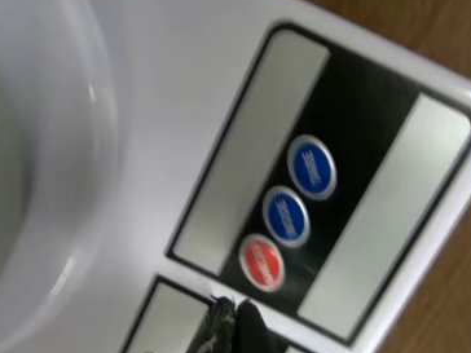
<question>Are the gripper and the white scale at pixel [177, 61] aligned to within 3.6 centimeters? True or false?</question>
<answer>False</answer>
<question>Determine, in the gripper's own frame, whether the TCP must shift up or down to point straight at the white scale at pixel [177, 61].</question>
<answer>up</answer>
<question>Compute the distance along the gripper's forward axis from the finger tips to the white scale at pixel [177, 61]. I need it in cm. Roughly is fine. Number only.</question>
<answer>4</answer>
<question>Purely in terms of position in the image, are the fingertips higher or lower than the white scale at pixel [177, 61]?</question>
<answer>Lower</answer>
